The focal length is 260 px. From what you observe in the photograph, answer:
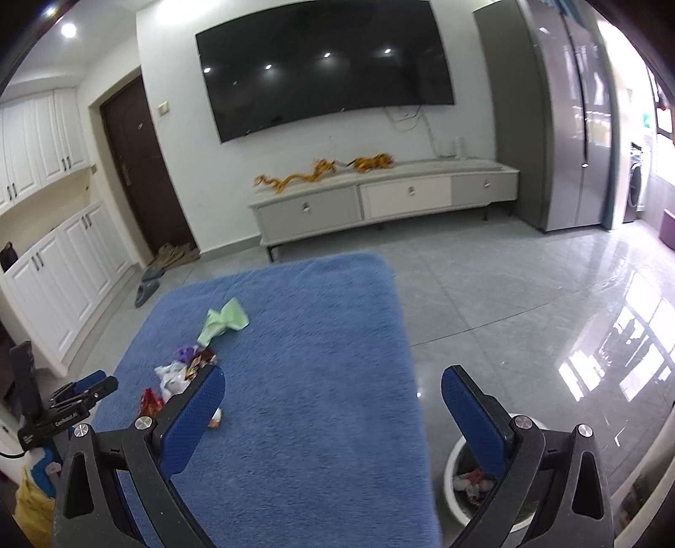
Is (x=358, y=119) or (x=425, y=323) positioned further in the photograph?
(x=358, y=119)

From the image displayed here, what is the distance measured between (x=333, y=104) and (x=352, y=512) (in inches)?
69.43

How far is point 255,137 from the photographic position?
1.400 m

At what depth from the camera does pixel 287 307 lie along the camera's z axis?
45.4 cm

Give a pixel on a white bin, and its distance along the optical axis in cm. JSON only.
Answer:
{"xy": [454, 464], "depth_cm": 36.7}

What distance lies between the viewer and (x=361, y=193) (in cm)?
143.9

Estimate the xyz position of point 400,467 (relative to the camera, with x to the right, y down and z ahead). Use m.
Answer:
(0.068, 0.174, 0.212)

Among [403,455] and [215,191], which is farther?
[215,191]

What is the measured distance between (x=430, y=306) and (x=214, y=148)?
162.4 centimetres

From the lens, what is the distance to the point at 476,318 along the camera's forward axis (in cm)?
94.3

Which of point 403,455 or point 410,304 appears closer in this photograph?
point 403,455

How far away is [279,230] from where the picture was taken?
151.9 cm

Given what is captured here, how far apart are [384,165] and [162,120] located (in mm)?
1589

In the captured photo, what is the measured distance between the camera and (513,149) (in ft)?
4.347

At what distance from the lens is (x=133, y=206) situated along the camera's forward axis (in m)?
2.054

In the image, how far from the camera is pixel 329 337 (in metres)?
0.379

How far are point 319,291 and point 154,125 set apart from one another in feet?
6.137

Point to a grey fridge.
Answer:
[565, 127]

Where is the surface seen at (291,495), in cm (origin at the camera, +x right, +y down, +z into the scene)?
(-4.3, 20.9, 20.5)
